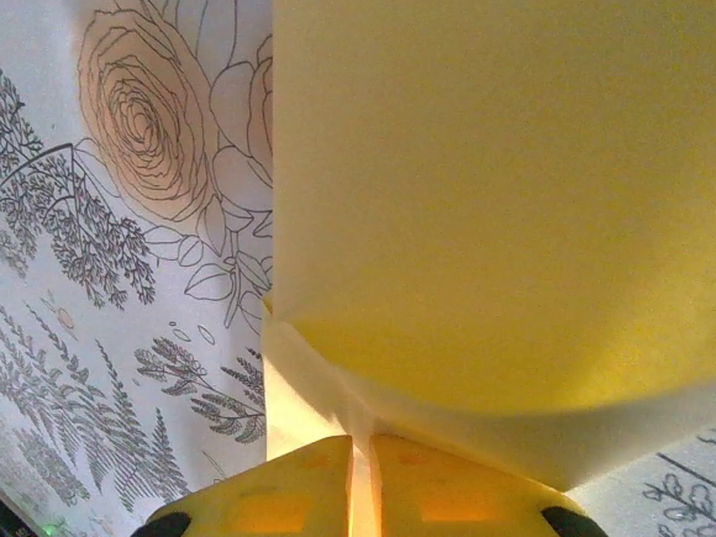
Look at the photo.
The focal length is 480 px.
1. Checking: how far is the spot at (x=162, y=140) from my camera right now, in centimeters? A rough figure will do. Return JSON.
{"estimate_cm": 9}
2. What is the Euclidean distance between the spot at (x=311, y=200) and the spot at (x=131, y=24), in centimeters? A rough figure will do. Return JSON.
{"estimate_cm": 4}
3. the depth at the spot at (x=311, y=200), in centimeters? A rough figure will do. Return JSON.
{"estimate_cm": 8}
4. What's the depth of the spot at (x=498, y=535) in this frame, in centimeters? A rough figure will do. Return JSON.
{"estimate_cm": 6}
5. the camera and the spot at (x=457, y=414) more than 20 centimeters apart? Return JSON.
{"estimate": false}
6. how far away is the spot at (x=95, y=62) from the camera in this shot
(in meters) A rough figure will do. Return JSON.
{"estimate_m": 0.09}
